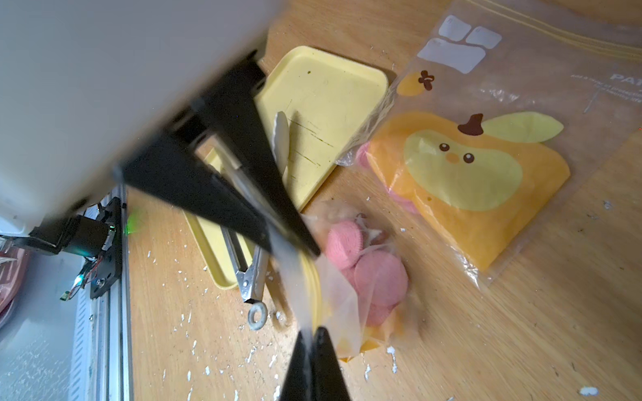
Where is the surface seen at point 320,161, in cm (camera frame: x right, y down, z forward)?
(-0.1, -4.4, 32.3)

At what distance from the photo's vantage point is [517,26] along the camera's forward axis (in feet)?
0.84

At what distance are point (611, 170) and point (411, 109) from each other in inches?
5.41

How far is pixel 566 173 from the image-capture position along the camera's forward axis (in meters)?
0.20

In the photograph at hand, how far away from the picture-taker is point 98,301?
45.9 centimetres

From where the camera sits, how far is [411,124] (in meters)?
0.24

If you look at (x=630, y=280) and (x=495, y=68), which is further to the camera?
(x=495, y=68)

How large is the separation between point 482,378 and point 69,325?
0.63 metres

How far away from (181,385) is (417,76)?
39.5cm

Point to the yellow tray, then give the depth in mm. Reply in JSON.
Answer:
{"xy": [325, 85], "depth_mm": 370}

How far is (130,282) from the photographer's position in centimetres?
43.3

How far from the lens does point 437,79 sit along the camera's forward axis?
253 mm

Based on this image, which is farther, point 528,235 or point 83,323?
point 83,323

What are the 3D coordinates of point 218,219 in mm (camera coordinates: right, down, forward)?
(-39, 6, 103)

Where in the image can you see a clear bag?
(340,317)

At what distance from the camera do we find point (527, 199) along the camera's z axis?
198 mm

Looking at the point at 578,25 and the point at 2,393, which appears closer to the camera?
the point at 578,25

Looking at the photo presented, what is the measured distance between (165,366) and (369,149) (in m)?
0.34

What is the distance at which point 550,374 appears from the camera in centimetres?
17.3
